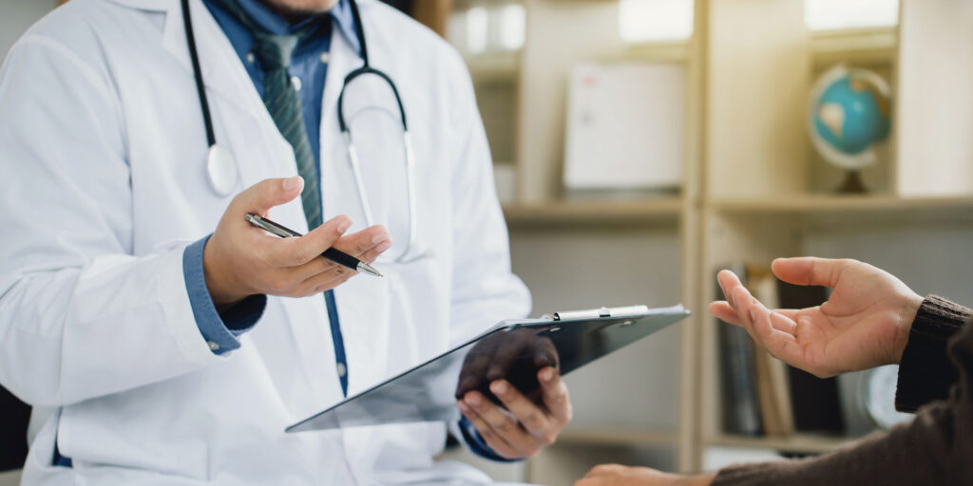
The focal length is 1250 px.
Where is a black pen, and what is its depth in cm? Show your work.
Location: (326, 253)
Edges: (246, 215), (381, 275)
Size in pixels = √((381 − 246)² + (275 − 215)²) = 148 px
Physical size ≈ 12.3 cm
Distance from the camera = focal length × physical size / size in pixels = 1250 × 12.3 / 148 = 103.9 cm
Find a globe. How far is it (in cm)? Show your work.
Location: (849, 116)
Edges: (847, 168), (852, 68)
Size in pixels = √((852 − 847)² + (168 − 68)²) = 100 px
Physical size ≈ 15.7 cm
Distance from the camera = focal length × physical size / size in pixels = 1250 × 15.7 / 100 = 196.2 cm
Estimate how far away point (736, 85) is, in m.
2.020
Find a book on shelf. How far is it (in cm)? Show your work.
Location: (770, 376)
Edges: (753, 266), (785, 435)
Size in pixels = √((785 − 753)² + (435 − 266)²) = 172 px
Physical size ≈ 27.1 cm
Distance from the camera = focal length × physical size / size in pixels = 1250 × 27.1 / 172 = 196.9 cm
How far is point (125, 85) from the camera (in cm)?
124.5
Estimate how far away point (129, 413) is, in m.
1.204
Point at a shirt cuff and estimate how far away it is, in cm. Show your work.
Location: (207, 311)
Edges: (184, 252), (239, 346)
Size in pixels = √((239 − 184)² + (346 − 252)²) = 109 px
Physical size ≈ 9.8 cm
Distance from the camera = focal length × physical size / size in pixels = 1250 × 9.8 / 109 = 112.4 cm
